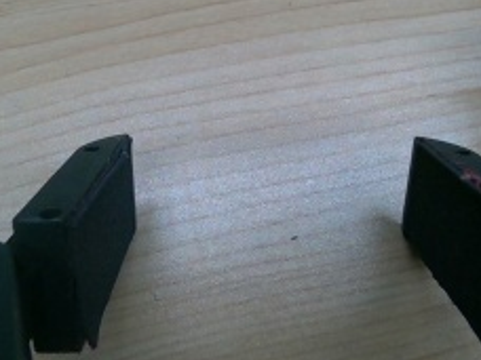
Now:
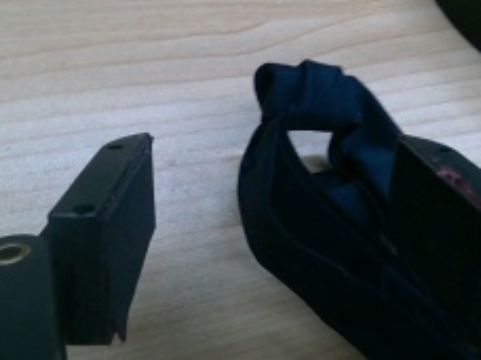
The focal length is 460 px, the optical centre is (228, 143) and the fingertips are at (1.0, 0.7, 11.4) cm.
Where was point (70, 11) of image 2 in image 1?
out of view
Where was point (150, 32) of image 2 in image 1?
out of view
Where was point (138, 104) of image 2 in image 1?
[377, 38]
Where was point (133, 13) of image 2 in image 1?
out of view
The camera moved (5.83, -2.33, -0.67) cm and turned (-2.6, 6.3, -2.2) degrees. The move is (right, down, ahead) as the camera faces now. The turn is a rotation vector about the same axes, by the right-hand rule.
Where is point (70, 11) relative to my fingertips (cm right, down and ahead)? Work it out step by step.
Match in image 1: out of view, so can't triangulate
Depth ≈ 15.7 cm
Right of the camera = (x − centre x) × depth ÷ focal length = (70 − 228) × 15.7 ÷ 460 = -5.4 cm
Down from the camera = (y − centre y) × depth ÷ focal length = (11 − 143) × 15.7 ÷ 460 = -4.5 cm
Offset = (right, down, depth) − fingertips = (-5.4, -4.5, 15.7) − (1.0, 0.7, 11.4) = (-6.4, -5.2, 4.3) cm
Between the fingers? no
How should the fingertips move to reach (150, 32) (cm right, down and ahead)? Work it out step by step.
Match in image 1: out of view, so can't triangulate
Depth ≈ 15.7 cm
Right of the camera = (x − centre x) × depth ÷ focal length = (150 − 228) × 15.7 ÷ 460 = -2.7 cm
Down from the camera = (y − centre y) × depth ÷ focal length = (32 − 143) × 15.7 ÷ 460 = -3.8 cm
Offset = (right, down, depth) − fingertips = (-2.7, -3.8, 15.7) − (1.0, 0.7, 11.4) = (-3.7, -4.5, 4.3) cm
Between the fingers? no
